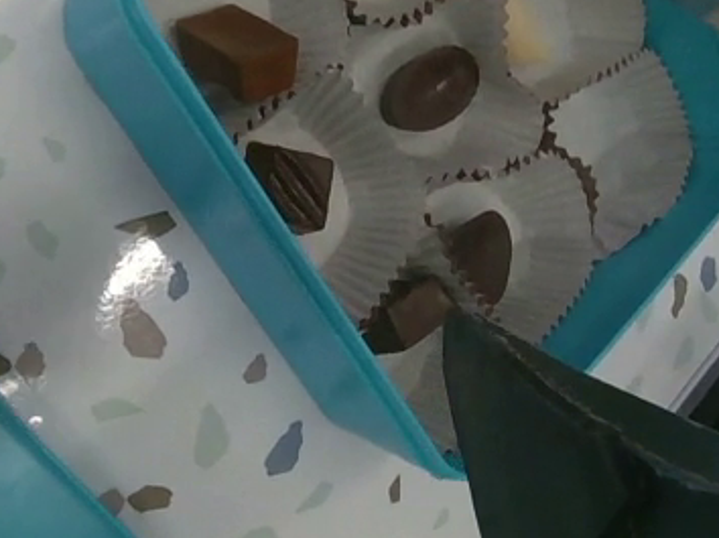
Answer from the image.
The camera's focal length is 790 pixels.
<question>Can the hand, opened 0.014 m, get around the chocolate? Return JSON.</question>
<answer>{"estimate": false}</answer>
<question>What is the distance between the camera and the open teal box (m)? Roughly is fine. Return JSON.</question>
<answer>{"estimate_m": 0.23}</answer>
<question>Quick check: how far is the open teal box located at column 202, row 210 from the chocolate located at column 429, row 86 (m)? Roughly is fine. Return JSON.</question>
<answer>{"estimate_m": 0.09}</answer>
